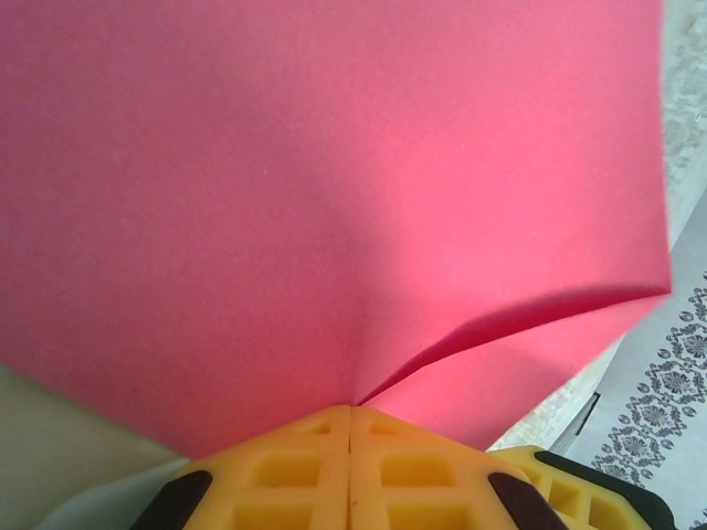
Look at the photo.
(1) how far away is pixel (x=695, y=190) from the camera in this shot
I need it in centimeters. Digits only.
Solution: 39.5
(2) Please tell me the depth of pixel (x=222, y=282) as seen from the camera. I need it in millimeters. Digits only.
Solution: 71
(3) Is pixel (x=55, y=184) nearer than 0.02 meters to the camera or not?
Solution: Nope
